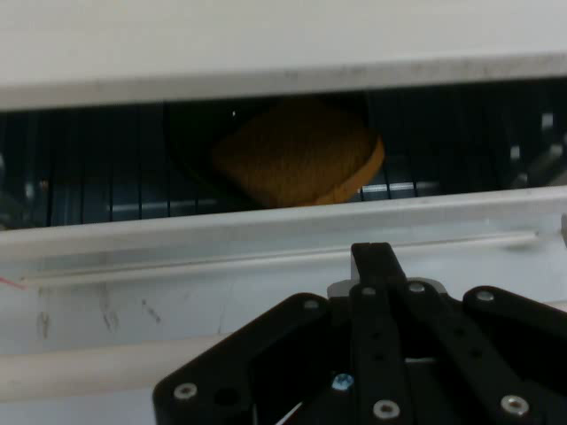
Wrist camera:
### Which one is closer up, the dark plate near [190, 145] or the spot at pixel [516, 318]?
The spot at pixel [516, 318].

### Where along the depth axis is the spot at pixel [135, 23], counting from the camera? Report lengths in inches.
Roughly 7.9 inches.

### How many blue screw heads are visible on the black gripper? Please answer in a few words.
One blue screw head

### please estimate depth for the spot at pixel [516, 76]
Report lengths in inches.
Roughly 8.2 inches.

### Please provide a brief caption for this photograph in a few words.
Brown bread-like item in a white compartment

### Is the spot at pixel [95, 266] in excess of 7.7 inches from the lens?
Yes.

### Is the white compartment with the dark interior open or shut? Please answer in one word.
Open

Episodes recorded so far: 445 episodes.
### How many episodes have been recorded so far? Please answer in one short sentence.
A total of 445 episodes have been recorded so far.

